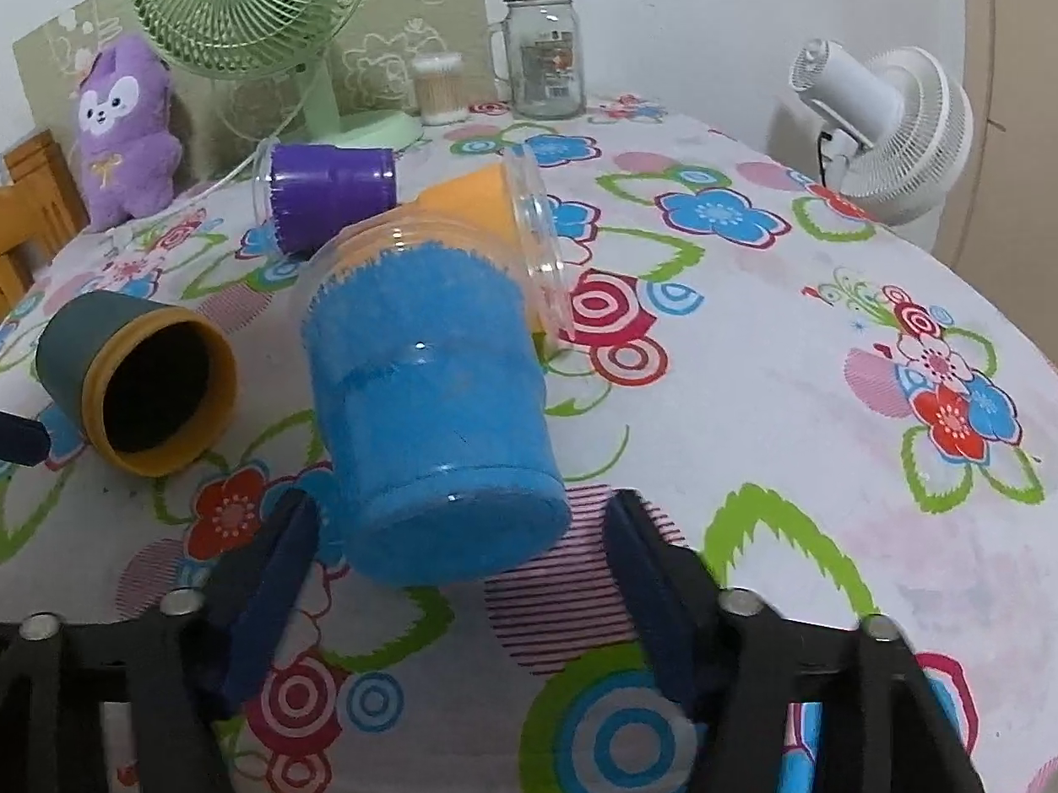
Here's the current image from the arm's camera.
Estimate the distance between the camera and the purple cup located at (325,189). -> 27.2 centimeters.
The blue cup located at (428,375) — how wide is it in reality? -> 5.5 centimeters.
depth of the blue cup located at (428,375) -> 11.0 centimeters.
